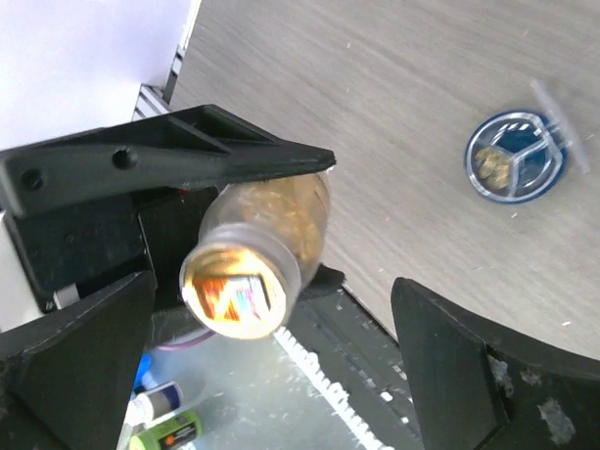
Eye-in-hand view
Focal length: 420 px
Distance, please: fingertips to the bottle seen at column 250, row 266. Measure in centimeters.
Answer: 1.7 centimeters.
